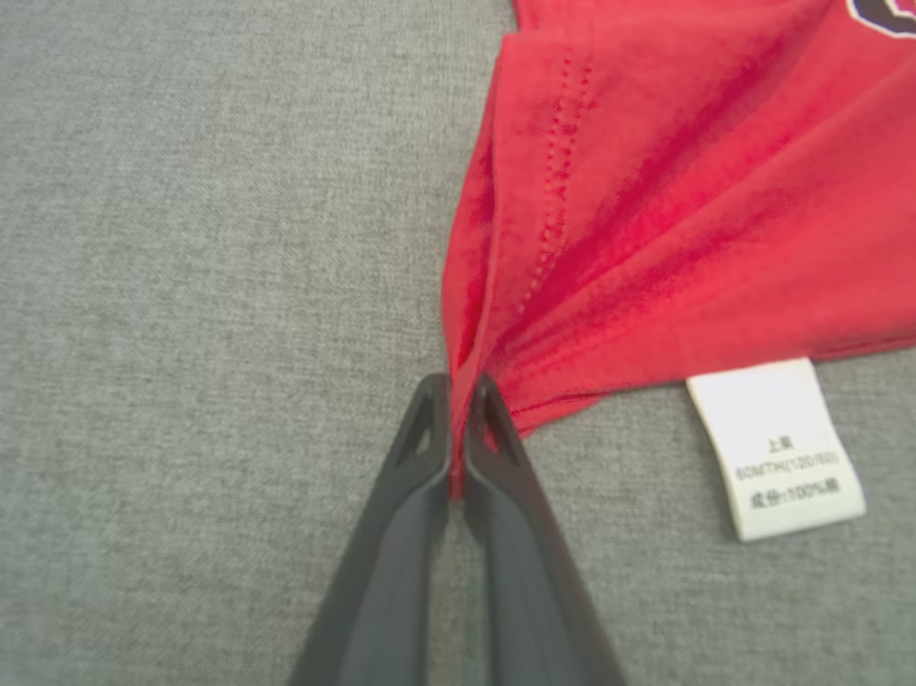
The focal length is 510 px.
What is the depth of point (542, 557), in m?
0.065
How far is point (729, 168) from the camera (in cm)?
12.6
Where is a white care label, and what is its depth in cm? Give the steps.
Location: (776, 450)
Edge pixels: (751, 368), (805, 529)
Size in pixels = √((805 - 751)² + (529 - 368)²) = 170 px
Actual size ≈ 3.2 cm
Distance = focal length × actual size / size in pixels = 510 × 3.2 / 170 = 9.6 cm
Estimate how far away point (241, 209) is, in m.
0.120
